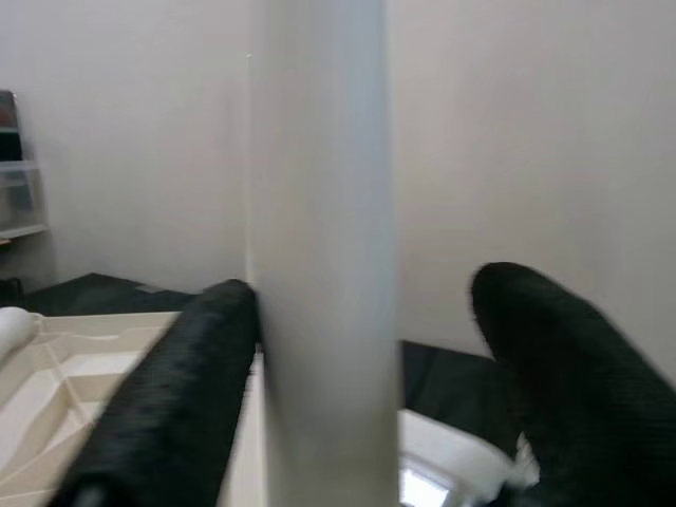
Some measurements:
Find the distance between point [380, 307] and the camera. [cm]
9.0 centimeters, roughly.
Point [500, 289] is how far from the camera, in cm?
Its depth is about 9.1 centimeters.
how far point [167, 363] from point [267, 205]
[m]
Roughly 0.039 meters.
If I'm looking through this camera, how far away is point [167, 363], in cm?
It's roughly 6.5 centimeters from the lens.
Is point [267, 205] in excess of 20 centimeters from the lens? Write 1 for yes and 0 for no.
0
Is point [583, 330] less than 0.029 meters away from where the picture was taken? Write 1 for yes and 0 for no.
0
